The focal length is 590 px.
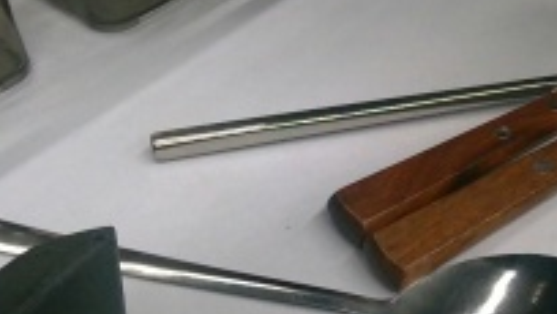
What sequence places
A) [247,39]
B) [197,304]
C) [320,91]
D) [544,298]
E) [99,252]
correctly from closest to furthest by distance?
[99,252], [544,298], [197,304], [320,91], [247,39]

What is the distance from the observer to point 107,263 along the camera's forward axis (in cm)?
8.2

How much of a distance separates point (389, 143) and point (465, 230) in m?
0.05

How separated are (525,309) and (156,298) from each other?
8.9cm

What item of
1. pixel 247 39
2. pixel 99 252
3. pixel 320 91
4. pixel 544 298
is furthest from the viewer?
pixel 247 39

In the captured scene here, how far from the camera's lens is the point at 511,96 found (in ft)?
0.66

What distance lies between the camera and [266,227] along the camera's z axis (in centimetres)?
16.6

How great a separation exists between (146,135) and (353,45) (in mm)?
86

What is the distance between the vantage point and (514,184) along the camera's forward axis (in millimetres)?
163

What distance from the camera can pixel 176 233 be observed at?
6.46 inches

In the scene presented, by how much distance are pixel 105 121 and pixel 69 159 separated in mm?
18

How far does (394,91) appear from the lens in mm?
210

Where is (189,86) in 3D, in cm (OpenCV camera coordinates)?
(-2.9, -2.3, 20.8)

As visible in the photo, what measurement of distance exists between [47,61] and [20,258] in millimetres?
152

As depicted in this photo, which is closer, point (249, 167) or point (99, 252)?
point (99, 252)

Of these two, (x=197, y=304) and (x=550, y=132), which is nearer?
(x=197, y=304)

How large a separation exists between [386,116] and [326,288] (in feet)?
0.23

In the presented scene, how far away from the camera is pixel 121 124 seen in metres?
0.20

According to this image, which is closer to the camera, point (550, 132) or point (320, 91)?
point (550, 132)

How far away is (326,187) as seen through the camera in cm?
17.7

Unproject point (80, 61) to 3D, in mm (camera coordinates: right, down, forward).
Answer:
(-66, -32, 216)

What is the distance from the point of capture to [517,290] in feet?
0.43

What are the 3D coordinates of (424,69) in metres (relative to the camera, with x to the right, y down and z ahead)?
(0.055, -0.032, 0.219)
